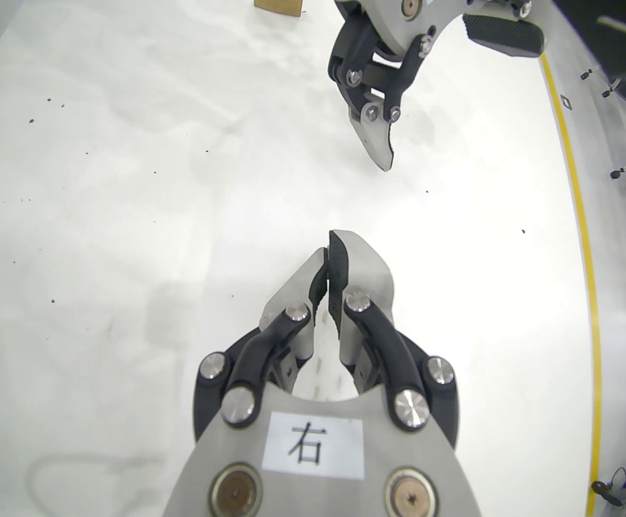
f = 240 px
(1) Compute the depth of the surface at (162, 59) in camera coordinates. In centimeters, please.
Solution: 18.0 cm
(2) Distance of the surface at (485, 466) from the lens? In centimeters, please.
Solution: 16.6 cm
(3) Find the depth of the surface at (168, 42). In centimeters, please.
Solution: 18.5 cm
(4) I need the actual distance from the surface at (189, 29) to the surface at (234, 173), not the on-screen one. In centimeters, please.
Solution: 15.2 cm
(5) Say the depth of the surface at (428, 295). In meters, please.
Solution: 0.184 m
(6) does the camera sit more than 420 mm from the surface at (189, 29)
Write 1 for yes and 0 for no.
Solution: 0
